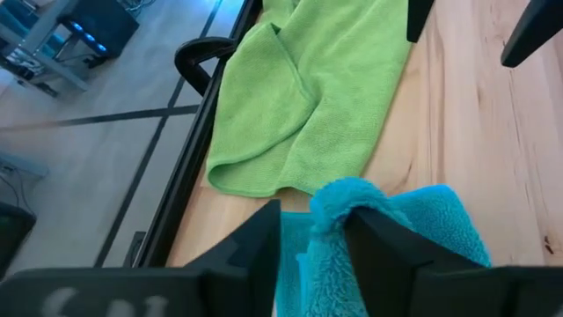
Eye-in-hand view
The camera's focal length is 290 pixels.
Q1. Pick the farther one: the spot at pixel (67, 105) or the spot at pixel (108, 129).
[a] the spot at pixel (67, 105)
[b] the spot at pixel (108, 129)
A1. [a] the spot at pixel (67, 105)

Q2. how far is the spot at pixel (161, 84) from the spot at pixel (439, 257) in real life
[a] 238 cm
[b] 807 cm
[c] 439 cm
A2. [a] 238 cm

Q3. By what amount is the spot at pixel (161, 84) deeper than the spot at pixel (135, 200)?
[a] 34 cm
[b] 50 cm
A3. [b] 50 cm

Q4. Camera-to-spot at pixel (102, 70) range?
[a] 277 cm
[b] 606 cm
A4. [a] 277 cm

Q5. Is the spot at pixel (77, 202) further away from the camera than the spot at pixel (439, 257)?
[a] Yes
[b] No
A5. [a] Yes

Q6. How long would a straight line from the spot at pixel (135, 200) to the spot at pixel (77, 202) be?
[a] 119 cm
[b] 28 cm
[c] 58 cm
[d] 245 cm
A6. [c] 58 cm

